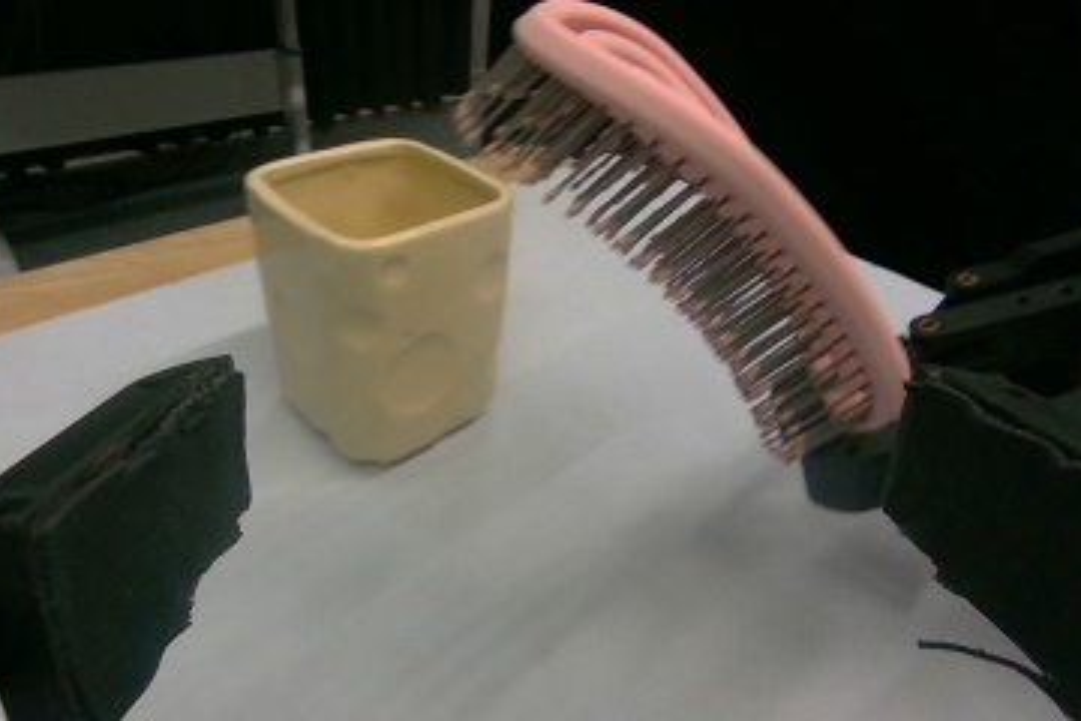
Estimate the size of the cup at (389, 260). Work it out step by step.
True span ≈ 13.5 cm
Opposite edges: (368, 141), (422, 449)
Apparent span = √((422 − 368)² + (449 − 141)²) = 313 px
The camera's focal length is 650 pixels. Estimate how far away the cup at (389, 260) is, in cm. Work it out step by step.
Distance from the camera = focal length × true span / apparent span = 650 × 13.5 / 313 = 28.0 cm
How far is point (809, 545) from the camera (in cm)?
27.1
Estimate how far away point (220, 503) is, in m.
0.082
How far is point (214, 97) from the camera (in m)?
1.583
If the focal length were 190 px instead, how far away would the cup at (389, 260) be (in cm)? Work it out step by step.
Distance from the camera = focal length × true span / apparent span = 190 × 13.5 / 313 = 8.2 cm
